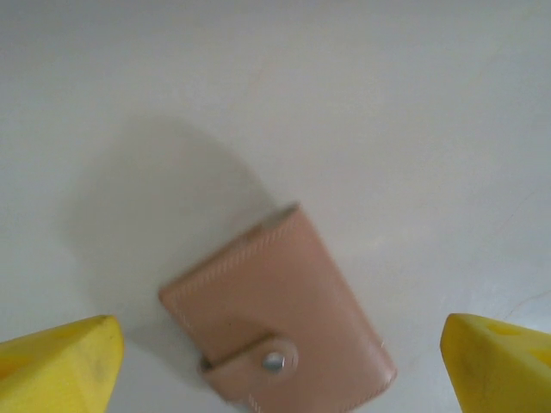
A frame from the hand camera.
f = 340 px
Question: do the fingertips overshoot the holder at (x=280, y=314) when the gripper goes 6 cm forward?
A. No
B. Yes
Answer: B

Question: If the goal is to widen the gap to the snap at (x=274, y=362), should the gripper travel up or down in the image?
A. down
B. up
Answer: B

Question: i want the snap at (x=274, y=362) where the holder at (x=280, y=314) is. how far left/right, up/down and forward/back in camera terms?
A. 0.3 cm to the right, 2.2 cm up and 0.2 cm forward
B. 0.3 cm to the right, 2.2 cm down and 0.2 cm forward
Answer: A

